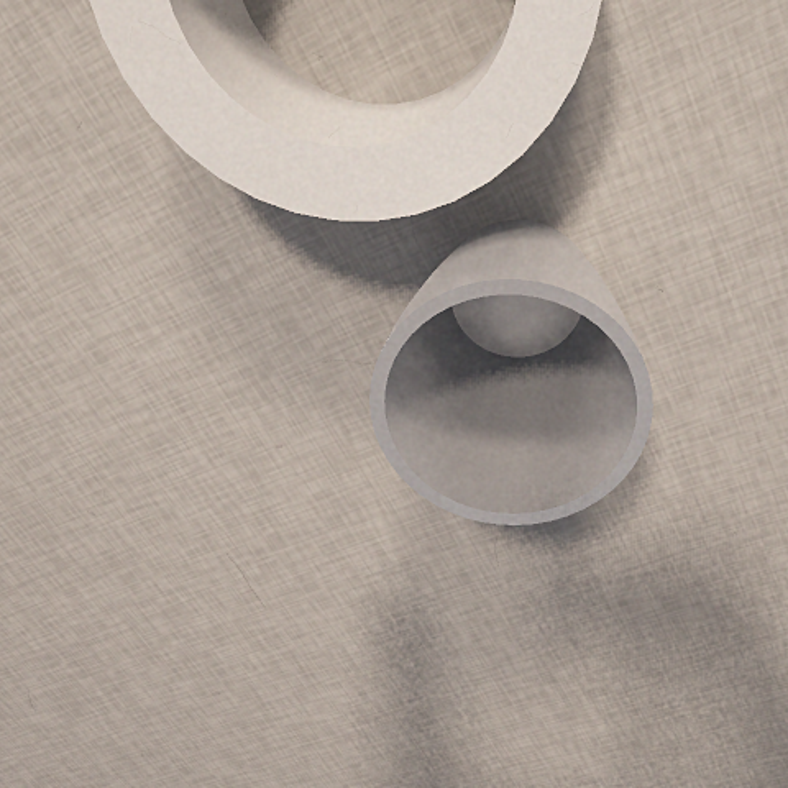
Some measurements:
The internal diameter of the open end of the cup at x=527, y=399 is 5.8 cm.
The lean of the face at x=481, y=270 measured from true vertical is 5 deg.
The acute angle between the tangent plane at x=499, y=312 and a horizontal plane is 0 deg.
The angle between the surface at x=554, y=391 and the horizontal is 80 deg.
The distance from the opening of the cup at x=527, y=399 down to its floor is 6.8 cm.
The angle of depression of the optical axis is 60 deg.
